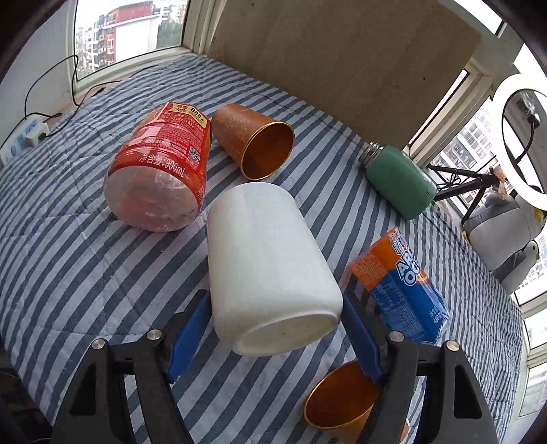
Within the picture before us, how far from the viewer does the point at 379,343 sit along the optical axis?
6.5 centimetres

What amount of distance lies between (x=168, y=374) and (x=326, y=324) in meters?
0.076

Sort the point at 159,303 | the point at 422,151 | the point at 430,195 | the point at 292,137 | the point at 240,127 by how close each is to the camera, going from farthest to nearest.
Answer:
the point at 422,151 → the point at 430,195 → the point at 292,137 → the point at 240,127 → the point at 159,303

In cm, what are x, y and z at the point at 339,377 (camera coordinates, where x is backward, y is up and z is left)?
(-14.6, -12.1, -5.6)

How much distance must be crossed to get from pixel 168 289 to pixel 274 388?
119 millimetres

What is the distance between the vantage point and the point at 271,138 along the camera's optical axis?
223 mm

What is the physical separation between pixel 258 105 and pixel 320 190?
8.08 inches

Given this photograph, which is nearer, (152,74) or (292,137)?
(292,137)

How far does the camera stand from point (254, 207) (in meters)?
0.110

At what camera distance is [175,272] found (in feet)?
0.530

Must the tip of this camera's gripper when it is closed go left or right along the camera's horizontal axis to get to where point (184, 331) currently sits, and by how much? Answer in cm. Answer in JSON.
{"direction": "left", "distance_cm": 3.8}

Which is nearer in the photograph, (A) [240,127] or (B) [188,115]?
(B) [188,115]

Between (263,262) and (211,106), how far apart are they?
0.311 metres

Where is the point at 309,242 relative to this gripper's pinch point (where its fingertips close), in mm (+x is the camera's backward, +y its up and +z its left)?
(21, 34, -17)

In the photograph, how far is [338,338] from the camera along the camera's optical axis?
174 millimetres

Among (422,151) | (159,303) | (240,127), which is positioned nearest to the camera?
(159,303)

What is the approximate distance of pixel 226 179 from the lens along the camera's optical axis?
0.222m

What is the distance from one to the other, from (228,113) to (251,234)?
0.174 meters

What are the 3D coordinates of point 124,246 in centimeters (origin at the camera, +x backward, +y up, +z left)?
(-15.4, -0.9, 13.5)

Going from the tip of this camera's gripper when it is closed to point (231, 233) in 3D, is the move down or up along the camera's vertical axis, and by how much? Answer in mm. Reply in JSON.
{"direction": "up", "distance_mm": 38}

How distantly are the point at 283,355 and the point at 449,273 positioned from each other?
0.322 metres

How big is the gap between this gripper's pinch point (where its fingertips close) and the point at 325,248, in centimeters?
10.5

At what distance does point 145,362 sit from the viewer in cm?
5.2

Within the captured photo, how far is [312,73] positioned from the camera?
1.114 ft

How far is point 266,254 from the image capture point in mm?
94

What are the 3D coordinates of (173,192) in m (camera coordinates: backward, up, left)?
(-0.129, 0.030, 0.069)

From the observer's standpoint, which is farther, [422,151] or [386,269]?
[422,151]
